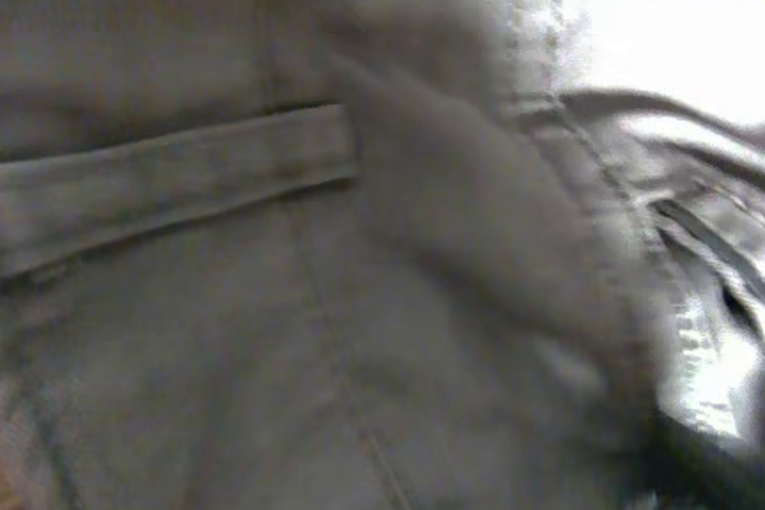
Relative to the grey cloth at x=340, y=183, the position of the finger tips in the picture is lower.
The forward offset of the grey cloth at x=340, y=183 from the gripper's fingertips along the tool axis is 1 in.
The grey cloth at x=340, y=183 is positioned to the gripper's left.
